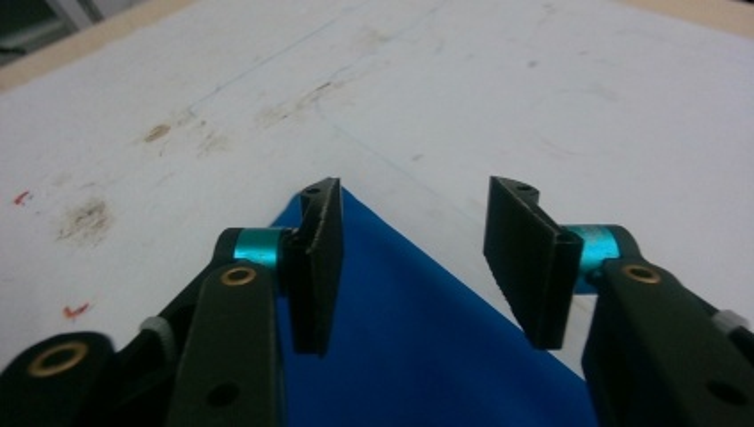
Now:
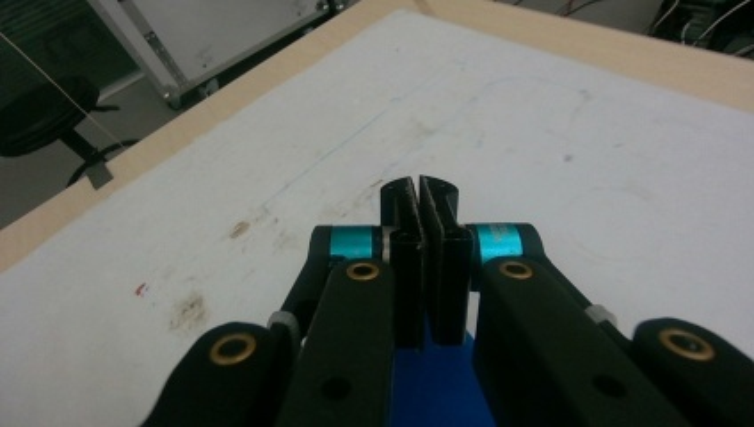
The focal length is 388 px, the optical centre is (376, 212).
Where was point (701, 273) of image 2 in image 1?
[669, 164]
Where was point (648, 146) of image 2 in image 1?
[612, 54]
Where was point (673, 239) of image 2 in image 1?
[640, 135]
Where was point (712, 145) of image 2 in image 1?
[674, 53]
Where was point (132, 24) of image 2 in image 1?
out of view
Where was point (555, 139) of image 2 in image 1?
[519, 47]
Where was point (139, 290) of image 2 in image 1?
[20, 199]
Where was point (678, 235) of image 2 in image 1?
[645, 131]
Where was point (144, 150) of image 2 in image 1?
[40, 56]
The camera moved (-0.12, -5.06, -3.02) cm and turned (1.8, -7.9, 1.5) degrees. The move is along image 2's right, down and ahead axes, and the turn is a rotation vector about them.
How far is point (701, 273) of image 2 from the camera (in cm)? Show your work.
Match in image 1: (669, 164)
Lens distortion: small
With the camera's turn undone = (669, 164) rotated by (-1.8, 7.9, -1.5) degrees = (760, 162)
Shift in y = 162 - 273 = -111 px
Pixels from centre = 162 - 212 = -50 px
Depth = (focal length · move down - pixels from centre · move ahead) / shift = (388 · (-5.06) - (-50) · (-3.02)) / (-111) = (-1963.28 - 151) / (-111) = -2114.28 / (-111) = 19.0 cm
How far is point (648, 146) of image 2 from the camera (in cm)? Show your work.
Match in image 1: (612, 54)
Lens distortion: small
With the camera's turn undone = (612, 54) rotated by (-1.8, 7.9, -1.5) degrees = (684, 46)
Shift in y = 46 - 146 = -100 px
Pixels from centre = 46 - 212 = -166 px
Depth = (focal length · move down - pixels from centre · move ahead) / shift = (388 · (-5.06) - (-166) · (-3.02)) / (-100) = (-1963.28 - 501.32) / (-100) = -2464.6 / (-100) = 24.6 cm
